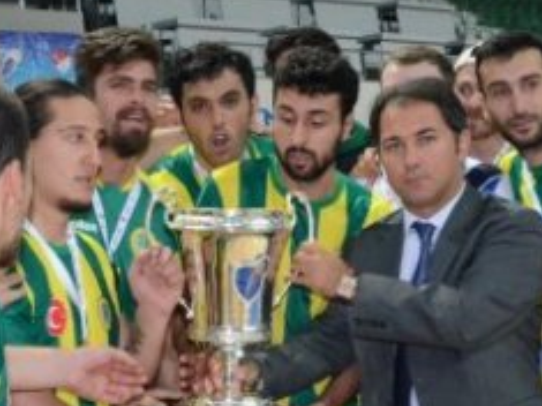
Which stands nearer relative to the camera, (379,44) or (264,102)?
(264,102)

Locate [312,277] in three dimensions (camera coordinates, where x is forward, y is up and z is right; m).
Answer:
(2.98, -0.18, 0.10)

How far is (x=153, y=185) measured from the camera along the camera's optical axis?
408 centimetres

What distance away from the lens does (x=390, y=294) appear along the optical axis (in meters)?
2.97

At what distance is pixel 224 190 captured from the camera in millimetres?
4057

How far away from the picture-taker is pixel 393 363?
3.20 m

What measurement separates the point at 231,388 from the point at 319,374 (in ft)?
1.56

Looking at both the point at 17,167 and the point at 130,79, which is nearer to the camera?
the point at 17,167

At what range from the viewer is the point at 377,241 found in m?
3.36

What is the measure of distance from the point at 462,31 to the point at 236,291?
17437 millimetres

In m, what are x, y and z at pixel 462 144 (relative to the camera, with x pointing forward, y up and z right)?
(3.24, 0.15, 0.50)

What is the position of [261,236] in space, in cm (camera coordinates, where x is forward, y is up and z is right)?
(302, -8, -2)

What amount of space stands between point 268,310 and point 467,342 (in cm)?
66

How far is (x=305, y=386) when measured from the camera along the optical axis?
3571 millimetres

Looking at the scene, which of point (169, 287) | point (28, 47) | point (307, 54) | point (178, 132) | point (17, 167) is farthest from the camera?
point (28, 47)

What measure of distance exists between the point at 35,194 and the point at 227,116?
1098 millimetres

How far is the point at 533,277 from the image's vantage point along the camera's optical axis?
3048mm

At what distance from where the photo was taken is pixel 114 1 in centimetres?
1438

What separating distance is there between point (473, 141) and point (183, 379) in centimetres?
171

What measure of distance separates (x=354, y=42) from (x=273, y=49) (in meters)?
11.0

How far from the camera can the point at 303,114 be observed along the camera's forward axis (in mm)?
3733

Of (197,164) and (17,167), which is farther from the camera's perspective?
(197,164)

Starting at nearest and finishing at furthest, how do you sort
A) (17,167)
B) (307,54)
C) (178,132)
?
1. (17,167)
2. (307,54)
3. (178,132)
